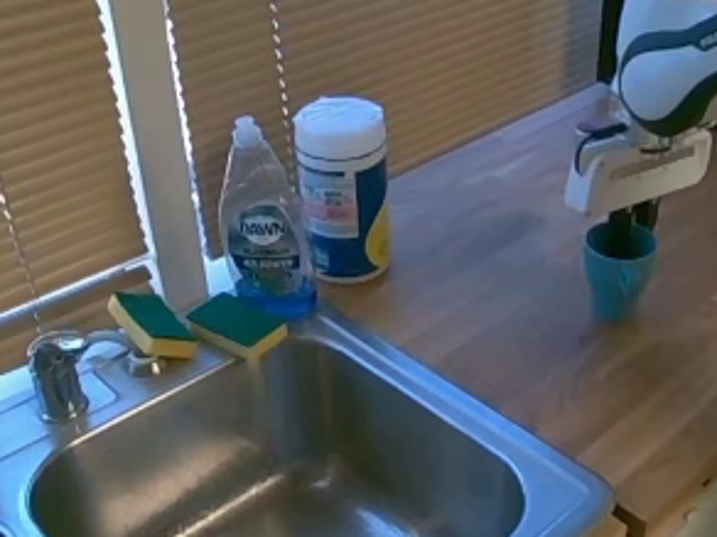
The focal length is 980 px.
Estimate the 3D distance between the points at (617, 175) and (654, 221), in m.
0.11
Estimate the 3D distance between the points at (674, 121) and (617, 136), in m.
0.15
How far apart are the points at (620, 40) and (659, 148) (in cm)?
12.6
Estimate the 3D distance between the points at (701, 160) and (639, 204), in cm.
8.7
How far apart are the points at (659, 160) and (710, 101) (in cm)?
20.4
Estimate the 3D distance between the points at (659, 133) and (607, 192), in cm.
14.4
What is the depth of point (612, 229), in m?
1.12
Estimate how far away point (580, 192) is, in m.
1.05
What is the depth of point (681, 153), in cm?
111.2
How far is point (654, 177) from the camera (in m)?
1.10
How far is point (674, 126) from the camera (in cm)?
90.8
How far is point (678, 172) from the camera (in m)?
1.12
